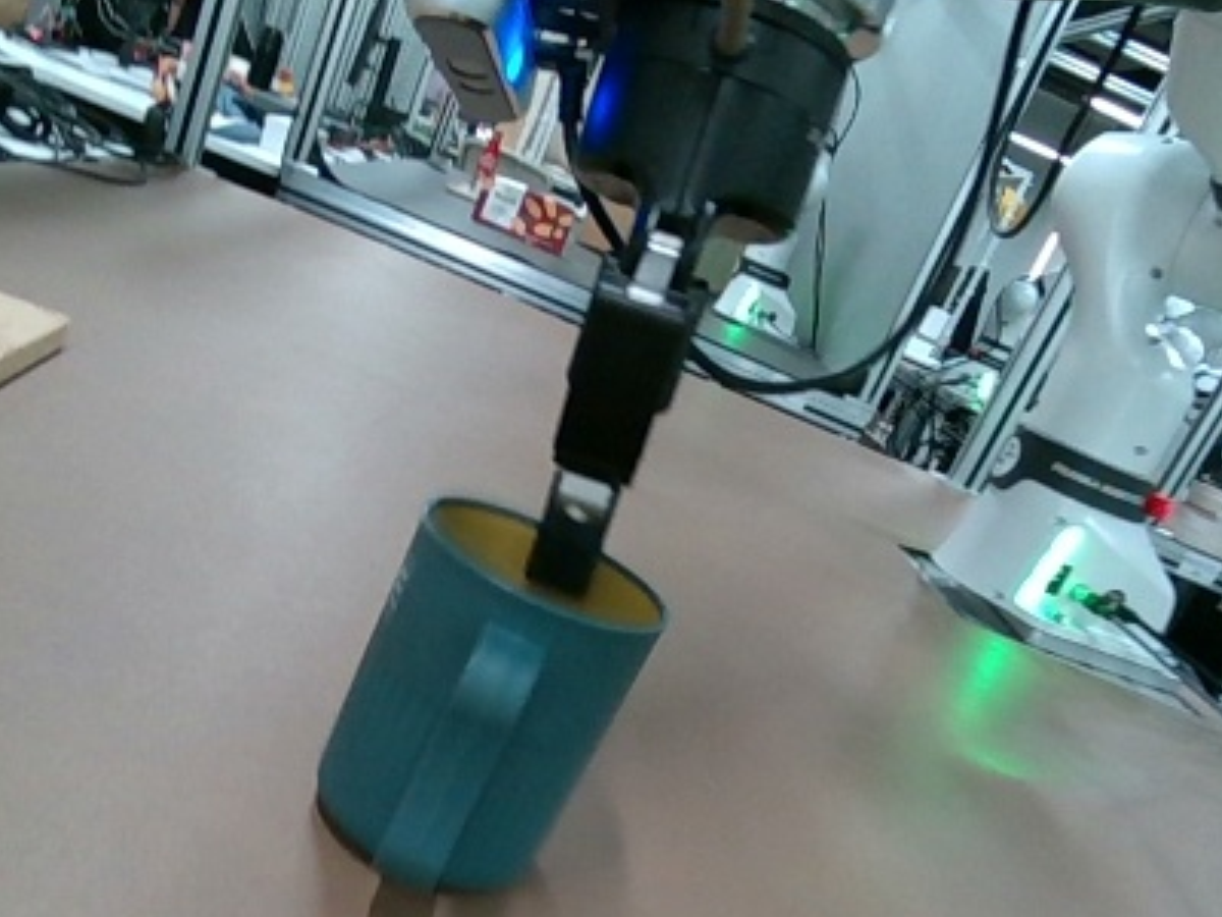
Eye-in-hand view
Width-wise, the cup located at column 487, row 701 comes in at 2.8 inches.
